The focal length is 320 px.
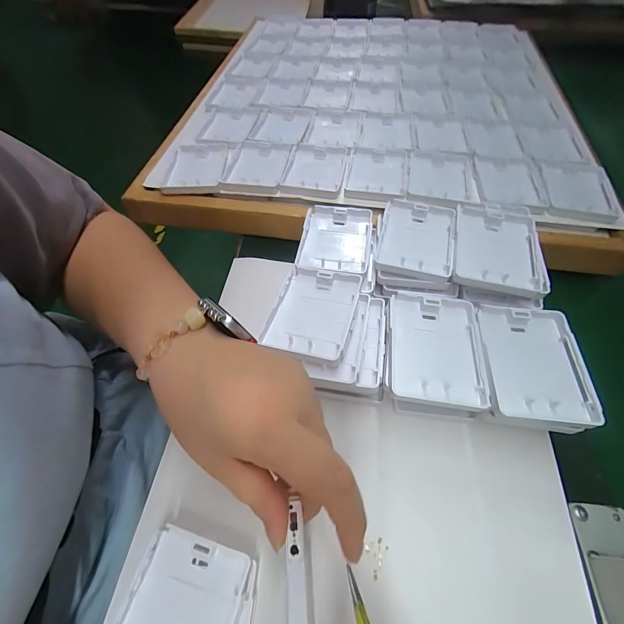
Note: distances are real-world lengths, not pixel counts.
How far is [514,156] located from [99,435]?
0.526 m

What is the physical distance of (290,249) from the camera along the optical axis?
392 mm

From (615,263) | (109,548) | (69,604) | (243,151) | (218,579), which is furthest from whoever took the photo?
(243,151)

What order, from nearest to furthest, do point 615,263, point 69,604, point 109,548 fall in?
1. point 69,604
2. point 109,548
3. point 615,263

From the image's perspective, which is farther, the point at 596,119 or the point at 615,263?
the point at 596,119

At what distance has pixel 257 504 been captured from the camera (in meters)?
0.171

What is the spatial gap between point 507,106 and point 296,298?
0.436 m

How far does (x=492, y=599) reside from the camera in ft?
0.713

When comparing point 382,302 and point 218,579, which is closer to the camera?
point 218,579

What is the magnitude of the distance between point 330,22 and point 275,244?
1.950ft

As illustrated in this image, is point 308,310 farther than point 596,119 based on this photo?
No

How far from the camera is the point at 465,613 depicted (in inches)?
8.41

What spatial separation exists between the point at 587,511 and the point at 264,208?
0.383 metres

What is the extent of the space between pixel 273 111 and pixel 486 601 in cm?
56.9

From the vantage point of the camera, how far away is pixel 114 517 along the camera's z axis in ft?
0.873

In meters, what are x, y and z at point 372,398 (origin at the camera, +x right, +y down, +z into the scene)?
(0.050, 0.071, 0.265)

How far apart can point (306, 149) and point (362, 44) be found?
1.099 feet

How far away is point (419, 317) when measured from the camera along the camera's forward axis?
261 mm

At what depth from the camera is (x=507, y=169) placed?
1.271ft

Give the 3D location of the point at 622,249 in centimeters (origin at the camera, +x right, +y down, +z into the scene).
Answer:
(30.8, -6.2, 32.1)

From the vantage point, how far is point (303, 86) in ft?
1.661

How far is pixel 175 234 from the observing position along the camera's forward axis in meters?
0.395

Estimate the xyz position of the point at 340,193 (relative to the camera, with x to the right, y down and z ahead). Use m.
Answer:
(0.031, -0.129, 0.353)
